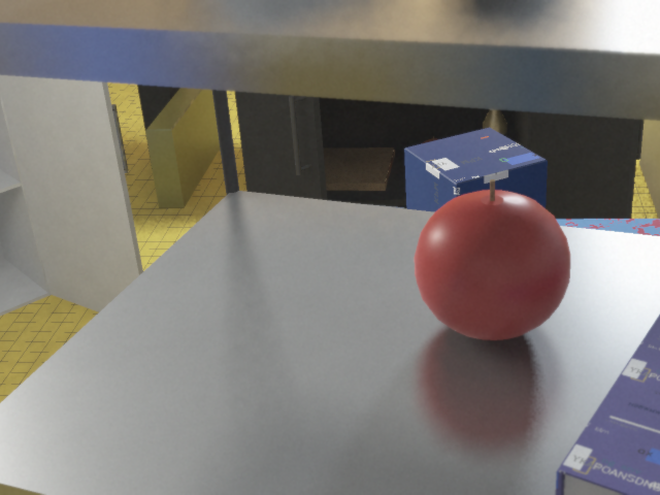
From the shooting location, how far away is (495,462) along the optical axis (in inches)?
15.57

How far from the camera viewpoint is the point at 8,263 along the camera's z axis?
8.764 feet

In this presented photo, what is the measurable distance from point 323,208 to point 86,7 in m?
0.328

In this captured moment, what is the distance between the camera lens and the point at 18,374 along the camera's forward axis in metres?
2.206

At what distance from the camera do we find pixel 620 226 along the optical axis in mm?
1019

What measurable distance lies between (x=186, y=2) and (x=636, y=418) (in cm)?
22.2

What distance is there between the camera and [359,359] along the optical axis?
18.39 inches

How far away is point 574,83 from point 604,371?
241mm

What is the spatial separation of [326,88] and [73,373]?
0.884 feet

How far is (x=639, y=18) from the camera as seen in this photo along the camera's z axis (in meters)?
0.249

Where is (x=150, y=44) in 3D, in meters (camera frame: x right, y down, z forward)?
(-0.052, -0.058, 0.275)

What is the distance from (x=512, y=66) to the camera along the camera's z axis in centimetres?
23.8

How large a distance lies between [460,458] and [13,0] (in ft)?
0.807

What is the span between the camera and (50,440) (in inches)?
16.92

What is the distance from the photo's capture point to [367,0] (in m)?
0.284

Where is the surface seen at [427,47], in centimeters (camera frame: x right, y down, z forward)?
(2.5, -5.1, 24.4)

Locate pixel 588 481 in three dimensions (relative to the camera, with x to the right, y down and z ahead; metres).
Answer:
(0.090, 0.082, 0.334)
